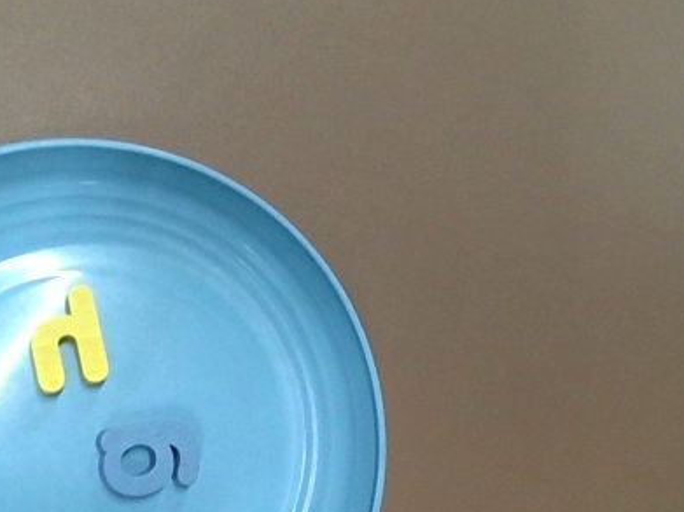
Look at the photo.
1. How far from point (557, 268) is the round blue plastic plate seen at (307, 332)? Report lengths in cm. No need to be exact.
I'd say 15 cm.
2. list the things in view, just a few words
blue dish, yellow letter, blue letter, brown surface
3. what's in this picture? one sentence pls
Two small letter-shaped pieces, one yellow and one blue, sit in a round blue dish on a plain brown surface.
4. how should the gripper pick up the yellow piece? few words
Pinch one of its strokes from above, gently.
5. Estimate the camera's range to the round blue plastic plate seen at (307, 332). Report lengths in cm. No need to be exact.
About 26 cm from the camera.
